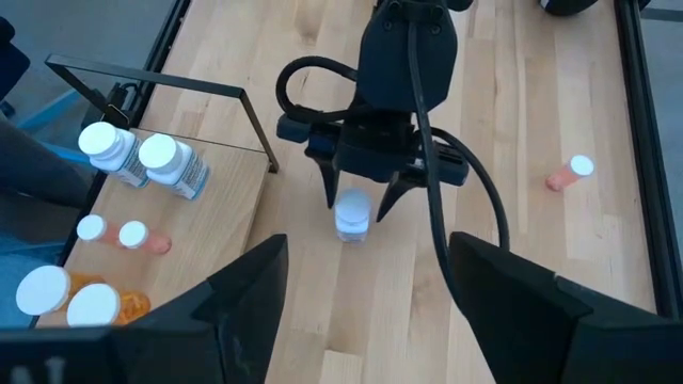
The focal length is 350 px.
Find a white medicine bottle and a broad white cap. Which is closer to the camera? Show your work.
White medicine bottle: pixel (354, 204), depth ≈ 37.8 cm
Broad white cap: pixel (46, 283), depth ≈ 33.1 cm
Compare the depths: 33.1 < 37.8
Answer: broad white cap
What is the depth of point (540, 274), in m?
0.075
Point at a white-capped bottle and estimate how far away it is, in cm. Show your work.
Position in the image: (108, 143)
Endpoints: (106, 172), (127, 132)
Size in pixels = √((127 − 106)² + (172 − 132)²) = 45 px
True size ≈ 5.0 cm
Distance = focal length × true size / size in pixels = 350 × 5.0 / 45 = 38.9 cm
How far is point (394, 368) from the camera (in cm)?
39.7
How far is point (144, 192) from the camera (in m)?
0.429
